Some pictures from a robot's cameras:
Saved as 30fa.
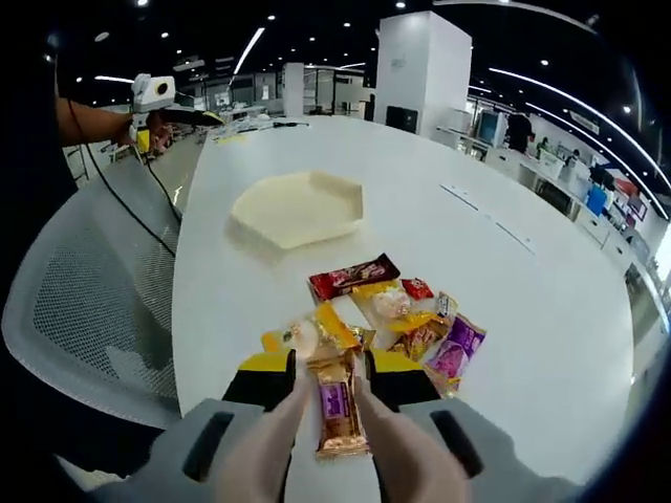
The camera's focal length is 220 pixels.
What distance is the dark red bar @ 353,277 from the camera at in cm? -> 23.4 centimetres
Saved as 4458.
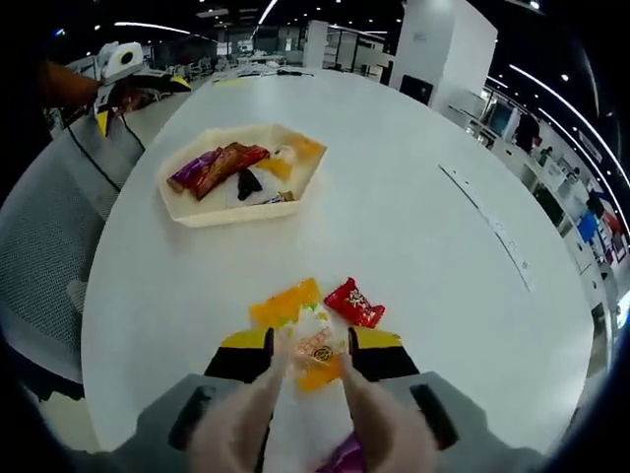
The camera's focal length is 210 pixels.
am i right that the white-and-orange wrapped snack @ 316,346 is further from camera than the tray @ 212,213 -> nope
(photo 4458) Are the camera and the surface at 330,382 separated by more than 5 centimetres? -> yep
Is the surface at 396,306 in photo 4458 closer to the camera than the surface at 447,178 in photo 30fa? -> yep
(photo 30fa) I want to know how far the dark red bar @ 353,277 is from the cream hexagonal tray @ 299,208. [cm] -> 17.6 centimetres
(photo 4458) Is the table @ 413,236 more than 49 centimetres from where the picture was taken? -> nope
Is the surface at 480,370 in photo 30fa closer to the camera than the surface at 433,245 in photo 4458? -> yep
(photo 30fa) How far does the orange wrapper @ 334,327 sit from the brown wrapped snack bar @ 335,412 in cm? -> 7.1 centimetres
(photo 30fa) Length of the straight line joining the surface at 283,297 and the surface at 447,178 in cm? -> 56.1 centimetres
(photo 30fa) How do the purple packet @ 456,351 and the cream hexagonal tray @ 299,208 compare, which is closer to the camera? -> the purple packet
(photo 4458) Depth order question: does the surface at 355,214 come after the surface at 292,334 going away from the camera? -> yep
